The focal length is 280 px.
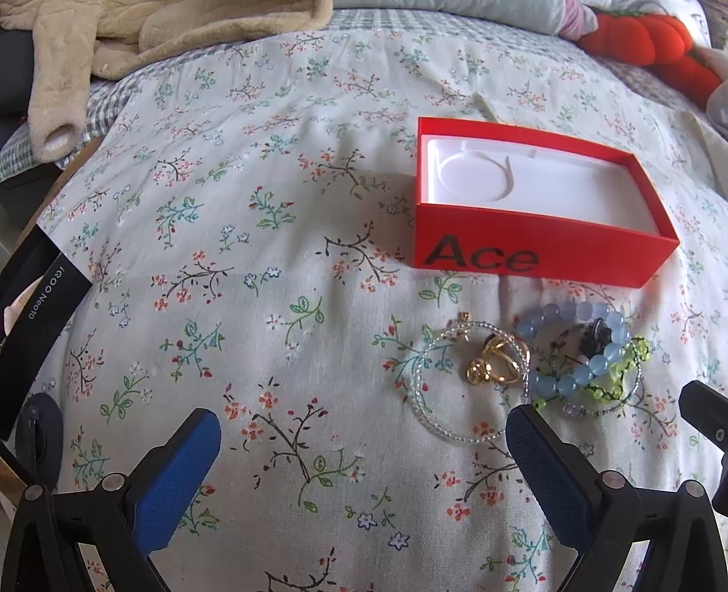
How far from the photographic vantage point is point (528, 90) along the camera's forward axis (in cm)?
34.5

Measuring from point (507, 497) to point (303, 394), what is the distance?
0.121 metres

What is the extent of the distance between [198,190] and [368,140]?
16.0 centimetres

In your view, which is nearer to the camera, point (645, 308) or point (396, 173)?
point (645, 308)

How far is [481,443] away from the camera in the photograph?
15.5cm

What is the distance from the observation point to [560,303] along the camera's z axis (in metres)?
0.191

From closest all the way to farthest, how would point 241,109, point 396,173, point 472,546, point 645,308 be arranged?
point 472,546 < point 645,308 < point 396,173 < point 241,109

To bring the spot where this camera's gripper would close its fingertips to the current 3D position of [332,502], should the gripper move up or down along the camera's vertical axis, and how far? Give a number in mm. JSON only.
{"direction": "down", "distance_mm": 59}

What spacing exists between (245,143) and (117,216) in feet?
0.488

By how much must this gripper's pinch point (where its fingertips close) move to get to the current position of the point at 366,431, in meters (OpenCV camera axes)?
(0.001, 0.029, 0.030)

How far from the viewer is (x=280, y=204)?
0.791 ft

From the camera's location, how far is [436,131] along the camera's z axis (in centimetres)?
21.4

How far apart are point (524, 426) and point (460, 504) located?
74 mm

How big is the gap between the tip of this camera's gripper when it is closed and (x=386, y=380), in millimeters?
48

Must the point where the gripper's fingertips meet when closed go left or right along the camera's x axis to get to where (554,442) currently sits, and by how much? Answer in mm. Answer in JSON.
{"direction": "right", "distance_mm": 54}

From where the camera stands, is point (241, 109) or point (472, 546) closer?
point (472, 546)

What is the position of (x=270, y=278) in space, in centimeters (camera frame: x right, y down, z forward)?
(-6.1, -1.8, 20.7)

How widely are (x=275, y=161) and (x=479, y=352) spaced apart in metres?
0.229

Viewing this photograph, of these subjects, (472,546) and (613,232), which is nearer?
(472,546)

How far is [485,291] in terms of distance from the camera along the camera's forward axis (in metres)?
0.203

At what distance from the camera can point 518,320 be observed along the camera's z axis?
0.192 metres

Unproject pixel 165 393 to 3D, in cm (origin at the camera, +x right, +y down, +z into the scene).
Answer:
(-11.9, 5.2, 16.9)

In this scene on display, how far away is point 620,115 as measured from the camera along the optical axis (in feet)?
1.062

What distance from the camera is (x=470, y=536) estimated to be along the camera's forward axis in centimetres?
12.7

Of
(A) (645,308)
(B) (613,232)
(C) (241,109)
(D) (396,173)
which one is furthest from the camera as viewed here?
(C) (241,109)

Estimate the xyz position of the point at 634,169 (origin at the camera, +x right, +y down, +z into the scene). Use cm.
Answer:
(21.2, -10.8, 18.2)

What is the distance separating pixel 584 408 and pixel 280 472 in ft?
0.558
